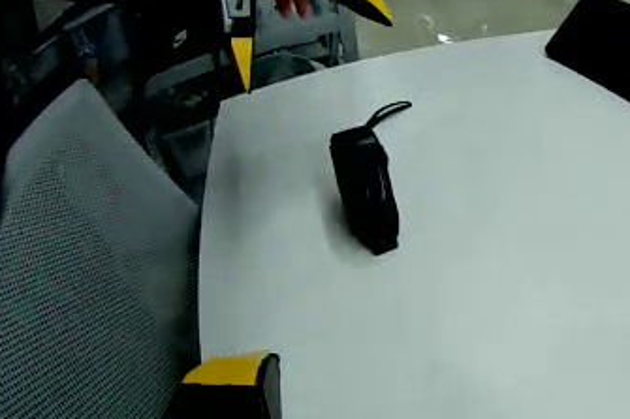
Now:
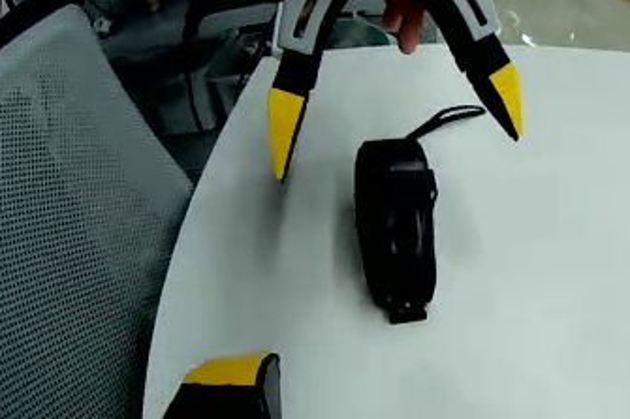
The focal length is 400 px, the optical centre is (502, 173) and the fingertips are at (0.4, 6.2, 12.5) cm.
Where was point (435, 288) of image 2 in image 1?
[399, 233]
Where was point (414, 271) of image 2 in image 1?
[382, 211]
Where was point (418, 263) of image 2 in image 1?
[384, 205]
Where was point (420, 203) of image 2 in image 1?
[379, 162]
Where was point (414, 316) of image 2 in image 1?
[390, 247]
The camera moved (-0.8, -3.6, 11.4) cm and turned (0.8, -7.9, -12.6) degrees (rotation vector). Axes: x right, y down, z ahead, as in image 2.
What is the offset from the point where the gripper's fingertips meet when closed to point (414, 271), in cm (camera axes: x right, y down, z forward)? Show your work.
In image 1: (382, 211)
Lens distortion: small
With the camera's turn undone = (382, 211) rotated by (-0.8, 7.9, 12.6) degrees = (434, 195)
Shift in y = 195 − 271 = -76 px
Pixels from centre = 195 − 173 = 22 px
Depth = (focal length × move down − pixels from centre × move ahead) / shift = (400 × (-3.6) − 22 × 11.4) / (-76) = (-1440 − 250.8) / (-76) = -1690.8 / (-76) = 22.2 cm
Right of the camera ≈ -5.1 cm
Down from the camera ≈ 5.6 cm
Offset = (right, down, depth) − fingertips = (-5.1, 5.6, 22.2) − (0.4, 6.2, 12.5) = (-5.5, -0.6, 9.7) cm
Between the fingers? no
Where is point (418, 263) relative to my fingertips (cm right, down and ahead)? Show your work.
In image 1: (384, 205)
Lens distortion: small
With the camera's turn undone = (384, 205) rotated by (-0.8, 7.9, 12.6) degrees = (437, 190)
Shift in y = 190 − 263 = -73 px
Pixels from centre = 190 − 173 = 17 px
Depth = (focal length × move down − pixels from centre × move ahead) / shift = (400 × (-3.6) − 17 × 11.4) / (-73) = (-1440 − 193.8) / (-73) = -1633.8 / (-73) = 22.4 cm
Right of the camera ≈ -4.9 cm
Down from the camera ≈ 5.2 cm
Offset = (right, down, depth) − fingertips = (-4.9, 5.2, 22.4) − (0.4, 6.2, 12.5) = (-5.3, -1.0, 9.9) cm
Between the fingers? no
